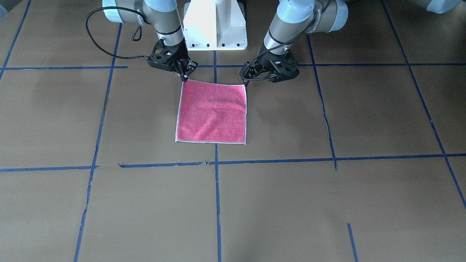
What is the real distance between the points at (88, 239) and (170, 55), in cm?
58.8
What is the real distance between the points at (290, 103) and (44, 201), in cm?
86.8
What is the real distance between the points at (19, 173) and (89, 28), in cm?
62.7
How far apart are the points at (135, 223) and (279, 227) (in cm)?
43.2
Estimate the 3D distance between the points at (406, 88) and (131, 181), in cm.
107.9
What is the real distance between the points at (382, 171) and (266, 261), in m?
0.490
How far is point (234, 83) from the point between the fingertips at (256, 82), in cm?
13.6
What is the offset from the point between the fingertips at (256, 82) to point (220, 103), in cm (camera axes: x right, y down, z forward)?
-12.4, 6.4, 6.3
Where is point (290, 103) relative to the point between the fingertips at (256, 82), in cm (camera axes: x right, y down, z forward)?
13.6, 6.0, 8.8
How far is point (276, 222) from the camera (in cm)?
76.4
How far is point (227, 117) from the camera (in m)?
0.900
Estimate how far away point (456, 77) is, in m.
1.027
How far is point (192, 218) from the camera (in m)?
0.763
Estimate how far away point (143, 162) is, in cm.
82.2
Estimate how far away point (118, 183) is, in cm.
79.5
